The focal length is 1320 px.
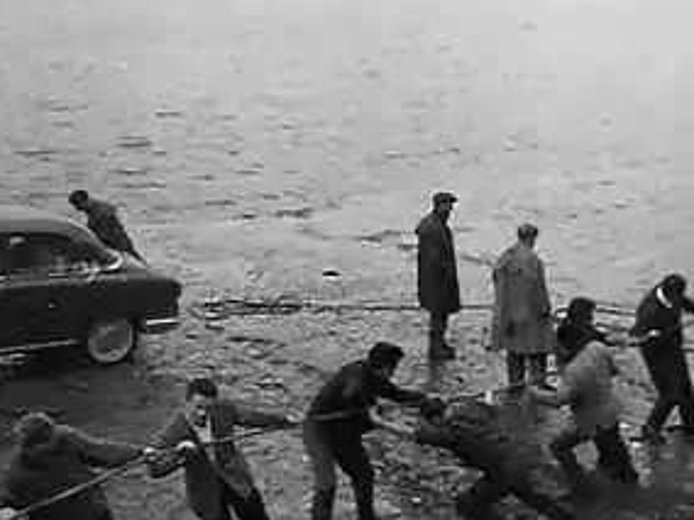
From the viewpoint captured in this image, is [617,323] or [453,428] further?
[617,323]

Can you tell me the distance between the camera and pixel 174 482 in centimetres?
1055

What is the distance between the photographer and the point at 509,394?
470 inches

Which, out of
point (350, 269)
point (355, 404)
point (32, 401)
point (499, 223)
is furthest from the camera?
point (499, 223)

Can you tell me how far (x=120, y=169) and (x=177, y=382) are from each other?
1617cm

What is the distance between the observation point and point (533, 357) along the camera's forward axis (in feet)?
40.4

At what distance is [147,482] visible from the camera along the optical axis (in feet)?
34.7

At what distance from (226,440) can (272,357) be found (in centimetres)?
580

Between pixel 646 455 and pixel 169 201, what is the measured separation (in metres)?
15.3

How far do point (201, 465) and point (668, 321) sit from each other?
14.6 ft

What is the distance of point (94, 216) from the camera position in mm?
14837

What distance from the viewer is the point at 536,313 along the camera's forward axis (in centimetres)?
1208

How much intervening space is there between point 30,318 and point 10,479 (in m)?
5.30

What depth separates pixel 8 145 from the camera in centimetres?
3154

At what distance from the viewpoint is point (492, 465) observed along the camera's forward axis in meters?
9.00

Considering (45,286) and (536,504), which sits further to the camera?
(45,286)

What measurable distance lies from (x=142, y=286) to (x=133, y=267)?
0.94 feet

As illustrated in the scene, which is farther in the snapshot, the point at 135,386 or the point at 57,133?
the point at 57,133

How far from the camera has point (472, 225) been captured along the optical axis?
75.9ft

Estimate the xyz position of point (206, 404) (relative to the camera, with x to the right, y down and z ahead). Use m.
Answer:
(-0.85, 0.89, 8.27)

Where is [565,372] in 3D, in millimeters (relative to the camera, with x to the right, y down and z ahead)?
(1647, 850, 9835)

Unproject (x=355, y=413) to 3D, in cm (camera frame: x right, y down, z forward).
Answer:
(6, 103, 883)

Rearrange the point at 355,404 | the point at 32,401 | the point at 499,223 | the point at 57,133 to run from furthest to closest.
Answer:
the point at 57,133
the point at 499,223
the point at 32,401
the point at 355,404
